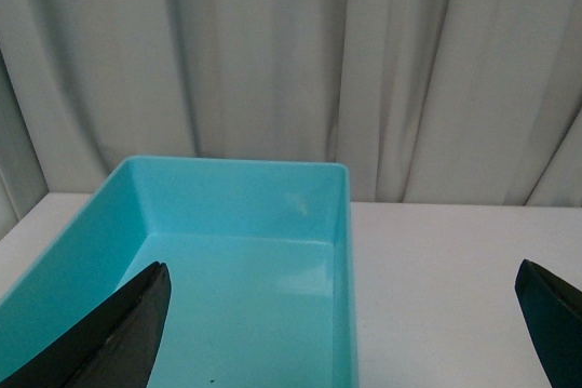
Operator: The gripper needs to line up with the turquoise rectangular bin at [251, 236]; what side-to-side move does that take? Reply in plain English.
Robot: Centering the tool tip on the turquoise rectangular bin at [251, 236] calls for a sideways translation of 62 millimeters left.
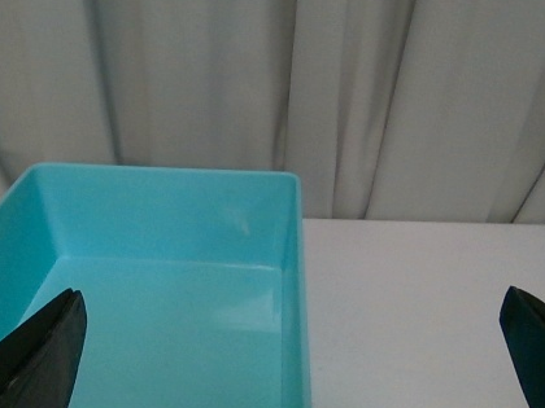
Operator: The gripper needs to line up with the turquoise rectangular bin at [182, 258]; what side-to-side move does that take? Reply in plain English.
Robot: Centering the tool tip on the turquoise rectangular bin at [182, 258] calls for a sideways translation of 62 millimeters left.
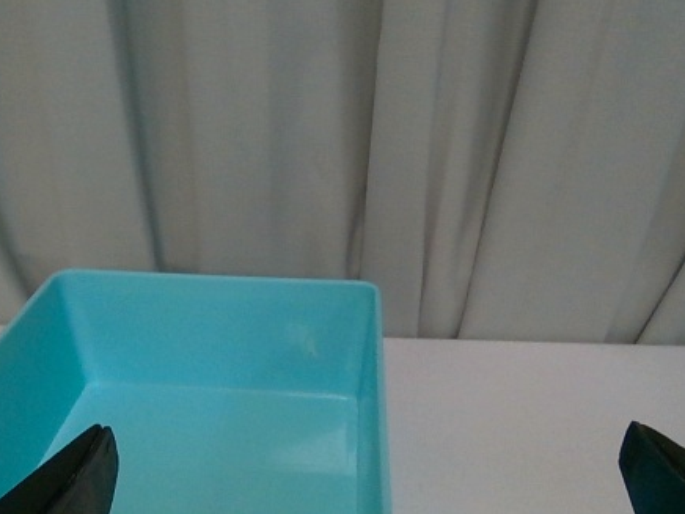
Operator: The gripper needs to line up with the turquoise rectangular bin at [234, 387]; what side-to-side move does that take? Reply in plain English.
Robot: Centering the tool tip on the turquoise rectangular bin at [234, 387] calls for a sideways translation of 62 millimeters left.
